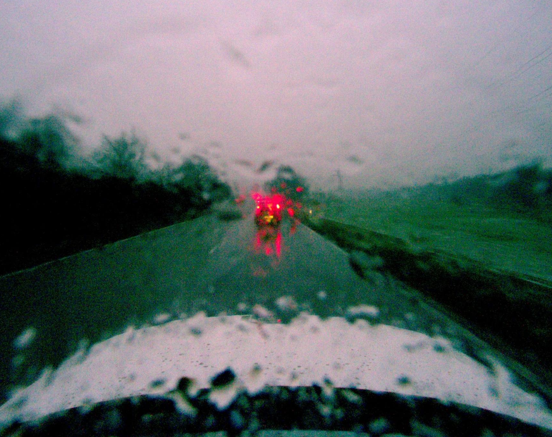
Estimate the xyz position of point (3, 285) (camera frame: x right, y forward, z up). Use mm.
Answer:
(-5182, 5800, -1250)

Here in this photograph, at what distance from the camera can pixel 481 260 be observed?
2145 centimetres

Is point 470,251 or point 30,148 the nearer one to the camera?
point 30,148

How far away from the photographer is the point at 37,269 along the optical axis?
23.4ft

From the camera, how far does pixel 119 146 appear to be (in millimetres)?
26425

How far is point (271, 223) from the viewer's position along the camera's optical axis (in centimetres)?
1762

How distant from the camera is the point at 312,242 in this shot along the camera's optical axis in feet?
69.3

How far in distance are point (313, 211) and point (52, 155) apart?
15417mm

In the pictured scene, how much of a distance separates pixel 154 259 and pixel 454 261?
767 inches

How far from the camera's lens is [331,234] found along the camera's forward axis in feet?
44.2

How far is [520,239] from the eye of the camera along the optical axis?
30109 mm

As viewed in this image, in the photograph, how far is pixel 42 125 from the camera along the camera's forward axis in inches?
593

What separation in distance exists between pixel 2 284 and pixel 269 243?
41.6 feet

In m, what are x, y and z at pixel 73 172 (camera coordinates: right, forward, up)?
(-11.39, 16.87, 2.56)

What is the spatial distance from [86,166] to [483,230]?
1637 inches

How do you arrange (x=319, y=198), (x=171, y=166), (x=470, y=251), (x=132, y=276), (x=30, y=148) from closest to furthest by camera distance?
(x=132, y=276)
(x=30, y=148)
(x=319, y=198)
(x=470, y=251)
(x=171, y=166)

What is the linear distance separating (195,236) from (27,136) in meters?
10.3

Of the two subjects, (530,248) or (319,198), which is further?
(530,248)

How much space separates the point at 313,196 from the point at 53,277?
1649cm

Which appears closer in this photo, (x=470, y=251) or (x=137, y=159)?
(x=470, y=251)

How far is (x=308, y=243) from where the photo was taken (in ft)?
69.3

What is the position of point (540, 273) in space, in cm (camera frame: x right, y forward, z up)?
(1402, 1758, -278)

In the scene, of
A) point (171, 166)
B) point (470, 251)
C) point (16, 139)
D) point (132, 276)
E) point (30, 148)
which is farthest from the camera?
point (171, 166)
